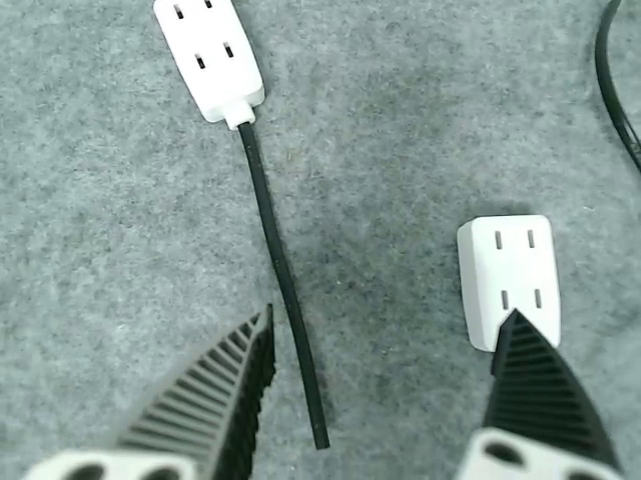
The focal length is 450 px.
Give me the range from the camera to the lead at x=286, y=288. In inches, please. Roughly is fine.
7 in
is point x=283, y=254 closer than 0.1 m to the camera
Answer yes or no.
No
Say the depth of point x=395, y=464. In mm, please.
178 mm
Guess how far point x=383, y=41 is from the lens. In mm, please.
192 mm
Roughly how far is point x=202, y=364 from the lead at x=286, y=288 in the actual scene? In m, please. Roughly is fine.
0.08 m
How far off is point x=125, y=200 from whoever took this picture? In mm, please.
181 mm
